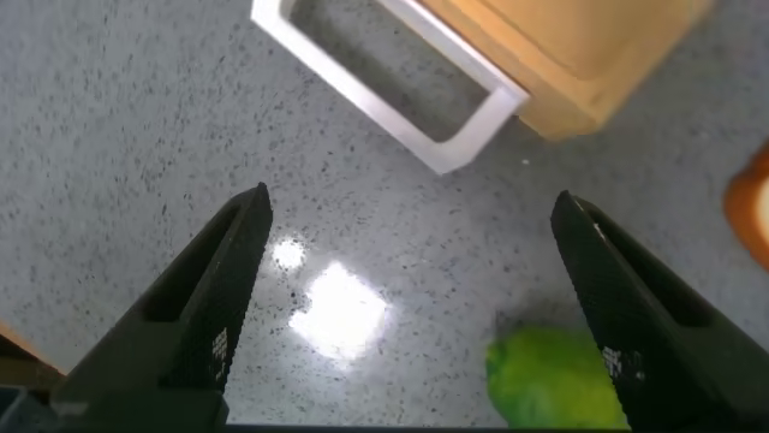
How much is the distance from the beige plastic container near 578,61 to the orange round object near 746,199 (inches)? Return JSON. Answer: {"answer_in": 5.8}
